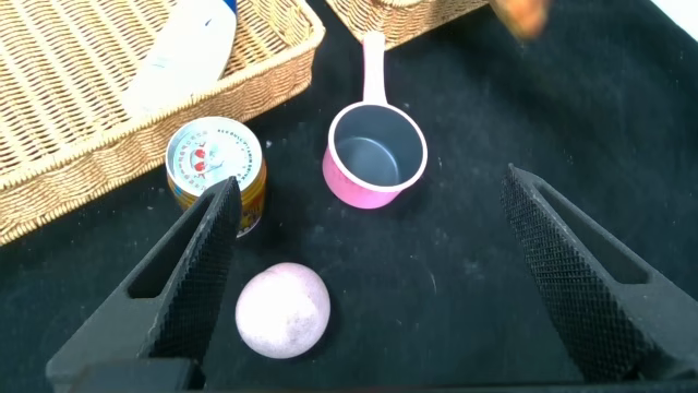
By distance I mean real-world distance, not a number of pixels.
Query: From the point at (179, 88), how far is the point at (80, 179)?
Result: The distance is about 0.10 metres.
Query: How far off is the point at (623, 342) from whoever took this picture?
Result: Roughly 0.07 metres from the viewpoint.
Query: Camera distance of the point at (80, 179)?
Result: It's about 0.25 metres away.
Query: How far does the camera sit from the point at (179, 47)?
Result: Approximately 0.31 metres.
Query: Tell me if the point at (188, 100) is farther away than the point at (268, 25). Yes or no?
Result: no
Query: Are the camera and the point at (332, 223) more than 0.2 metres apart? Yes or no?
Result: yes
